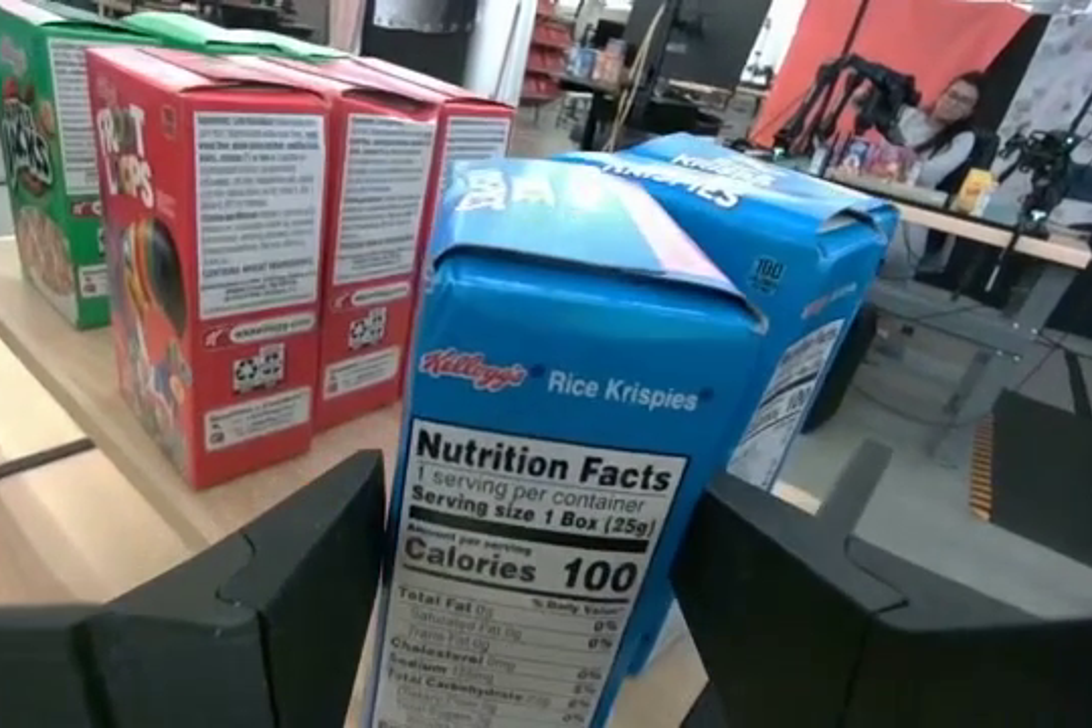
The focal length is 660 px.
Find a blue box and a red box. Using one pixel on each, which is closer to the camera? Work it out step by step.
Blue box: pixel (793, 233), depth ~ 13.3 cm
Red box: pixel (385, 112), depth ~ 20.8 cm
Compare the depths: 13.3 < 20.8
Answer: blue box
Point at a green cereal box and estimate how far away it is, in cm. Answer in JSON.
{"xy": [39, 33], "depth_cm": 23.5}
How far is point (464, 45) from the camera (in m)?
5.131
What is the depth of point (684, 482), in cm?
9.1
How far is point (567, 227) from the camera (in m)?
0.096
